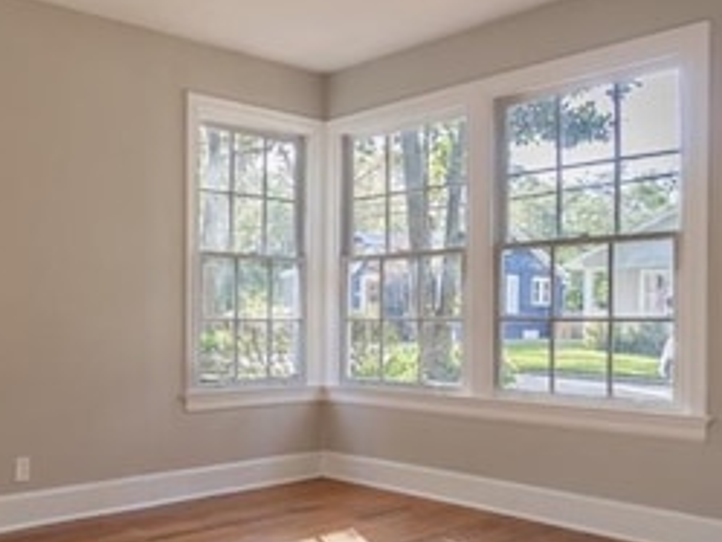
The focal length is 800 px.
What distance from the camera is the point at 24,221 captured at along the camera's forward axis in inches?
155

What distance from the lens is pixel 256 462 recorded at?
5175mm

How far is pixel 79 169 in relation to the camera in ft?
13.9

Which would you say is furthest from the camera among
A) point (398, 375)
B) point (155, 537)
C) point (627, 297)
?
point (398, 375)

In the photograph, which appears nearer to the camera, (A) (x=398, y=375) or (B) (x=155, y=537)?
(B) (x=155, y=537)

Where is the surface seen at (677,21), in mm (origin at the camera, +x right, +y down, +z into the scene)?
(1426, -1194, 4412)

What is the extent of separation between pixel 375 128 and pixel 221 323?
1.67 metres

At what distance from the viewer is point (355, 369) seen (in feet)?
18.7

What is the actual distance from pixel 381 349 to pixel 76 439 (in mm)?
2209

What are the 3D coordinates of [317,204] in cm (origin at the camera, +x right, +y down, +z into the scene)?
(-35, -46, 571)

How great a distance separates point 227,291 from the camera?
514 centimetres

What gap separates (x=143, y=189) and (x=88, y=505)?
1.85 m

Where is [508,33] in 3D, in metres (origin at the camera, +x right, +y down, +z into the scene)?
(0.76, -1.35, 4.96)

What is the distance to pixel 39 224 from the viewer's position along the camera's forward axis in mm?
4014

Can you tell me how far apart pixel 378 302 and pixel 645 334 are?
1.66 m

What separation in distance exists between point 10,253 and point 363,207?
259cm

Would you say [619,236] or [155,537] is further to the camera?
[619,236]

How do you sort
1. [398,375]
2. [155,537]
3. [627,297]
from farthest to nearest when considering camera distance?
[398,375] > [627,297] > [155,537]

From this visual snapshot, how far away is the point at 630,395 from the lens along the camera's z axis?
4564mm

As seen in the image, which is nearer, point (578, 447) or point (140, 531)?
point (140, 531)

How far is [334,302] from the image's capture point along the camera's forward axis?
18.8ft

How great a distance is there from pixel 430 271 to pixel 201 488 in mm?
1980

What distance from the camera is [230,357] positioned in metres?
5.16
